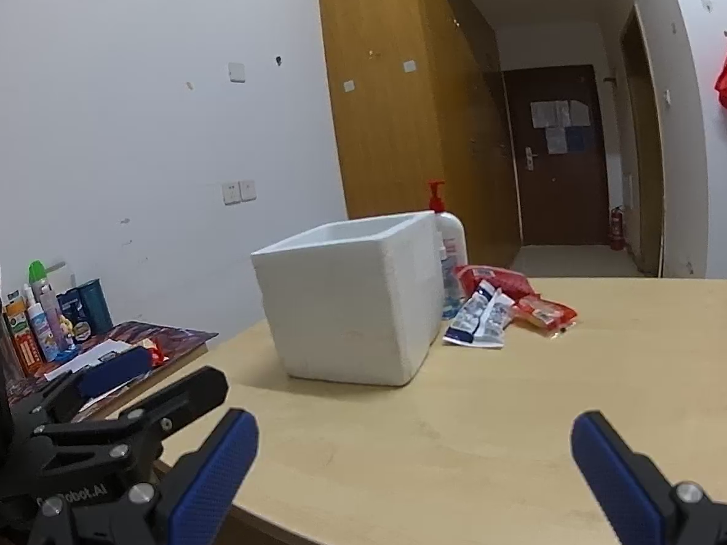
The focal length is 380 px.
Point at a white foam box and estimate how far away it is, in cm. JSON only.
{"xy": [355, 298], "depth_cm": 37.4}
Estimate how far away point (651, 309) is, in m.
0.478
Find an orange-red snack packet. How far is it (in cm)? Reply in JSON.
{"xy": [548, 313], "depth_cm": 47.3}
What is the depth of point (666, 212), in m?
1.962
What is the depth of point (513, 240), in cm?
371.7
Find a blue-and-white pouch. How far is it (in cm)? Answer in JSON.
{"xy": [482, 316], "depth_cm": 49.4}
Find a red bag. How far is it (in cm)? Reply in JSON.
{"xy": [493, 279], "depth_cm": 54.4}
